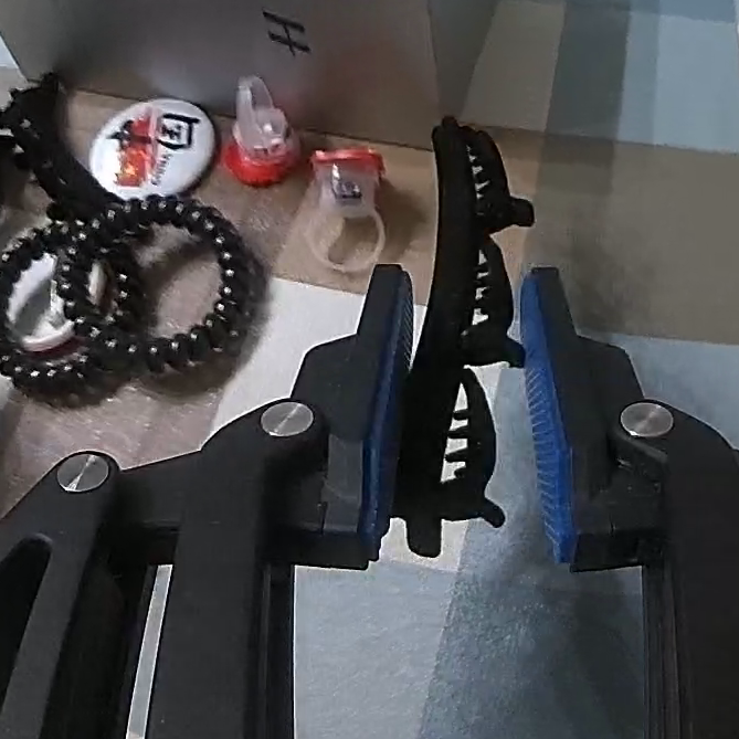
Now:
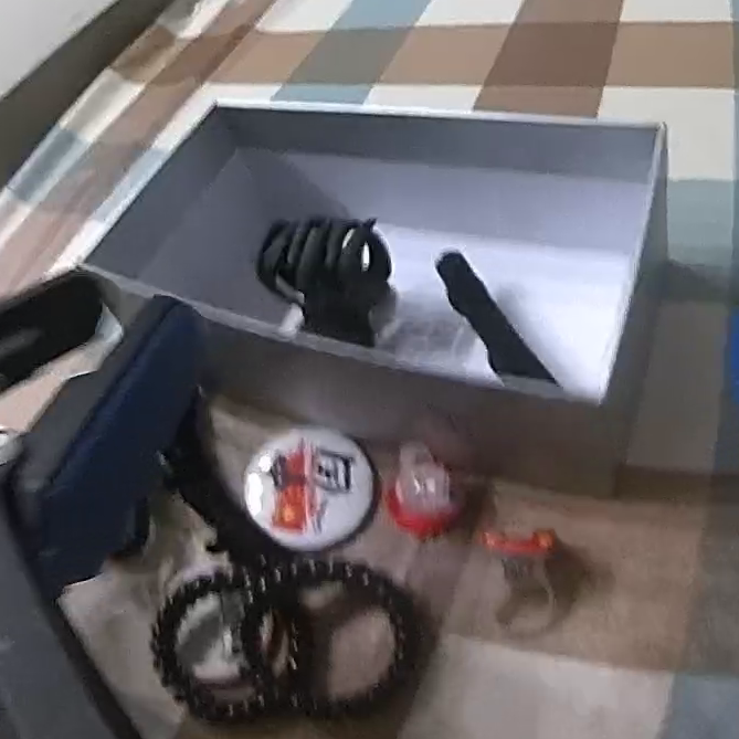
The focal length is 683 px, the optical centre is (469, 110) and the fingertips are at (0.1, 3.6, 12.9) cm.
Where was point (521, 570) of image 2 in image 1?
[352, 193]
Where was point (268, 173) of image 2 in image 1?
out of view
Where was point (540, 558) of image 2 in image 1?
[370, 181]
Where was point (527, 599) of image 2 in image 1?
[358, 236]
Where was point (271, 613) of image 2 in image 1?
[102, 261]
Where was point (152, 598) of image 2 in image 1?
out of view
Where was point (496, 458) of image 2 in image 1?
[332, 117]
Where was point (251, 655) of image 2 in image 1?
[76, 296]
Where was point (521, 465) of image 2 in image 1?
[355, 117]
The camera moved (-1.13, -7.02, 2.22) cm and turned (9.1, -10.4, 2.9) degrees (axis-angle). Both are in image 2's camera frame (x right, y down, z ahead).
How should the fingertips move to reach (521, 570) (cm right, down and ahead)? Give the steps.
In image 1: (352, 193)
Lens distortion: too large to triangulate
Depth: about 14.7 cm
Right of the camera: about 1.4 cm
Down from the camera: about 11.9 cm
From the fingertips = (right, down, depth) - fingertips = (1.4, 11.9, 14.7) - (0.1, 3.6, 12.9) = (1.3, 8.3, 1.8) cm
Is that point where the fingertips would close? no
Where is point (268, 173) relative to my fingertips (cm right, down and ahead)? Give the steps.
In image 1: out of view, so can't triangulate
Depth: about 28.7 cm
Right of the camera: about -8.7 cm
Down from the camera: about 2.7 cm
From the fingertips = (right, down, depth) - fingertips = (-8.7, 2.7, 28.7) - (0.1, 3.6, 12.9) = (-8.8, -0.9, 15.8) cm
Is that point where the fingertips would close? no
